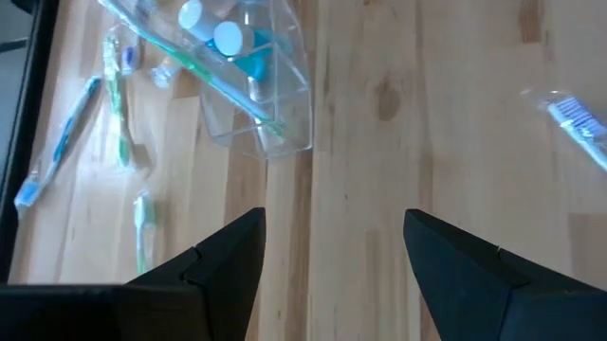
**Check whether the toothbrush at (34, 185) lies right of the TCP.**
No.

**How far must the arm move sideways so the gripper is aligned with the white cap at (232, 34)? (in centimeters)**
6.2 centimeters to the left.

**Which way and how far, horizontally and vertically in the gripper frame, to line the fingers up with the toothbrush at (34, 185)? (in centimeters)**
35.4 centimeters to the left / 9.0 centimeters down.

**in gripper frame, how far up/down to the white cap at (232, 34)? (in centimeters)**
7.4 centimeters up.

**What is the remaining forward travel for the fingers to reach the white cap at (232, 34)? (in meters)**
Approx. 0.140 meters.

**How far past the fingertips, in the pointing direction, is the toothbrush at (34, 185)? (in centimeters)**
Approx. 25.8 centimeters.

